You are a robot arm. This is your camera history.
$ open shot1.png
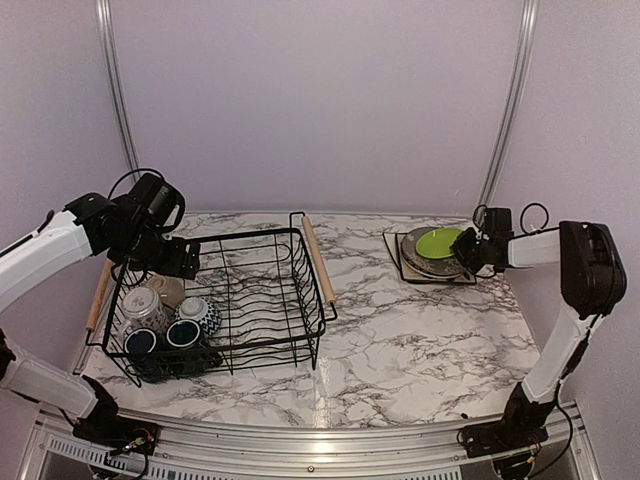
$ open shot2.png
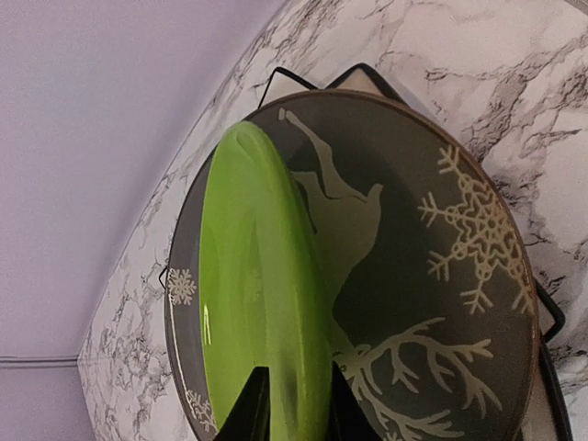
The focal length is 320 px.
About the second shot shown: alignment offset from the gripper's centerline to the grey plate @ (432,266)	0.046 m to the right, then 0.032 m up
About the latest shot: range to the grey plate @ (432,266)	0.094 m
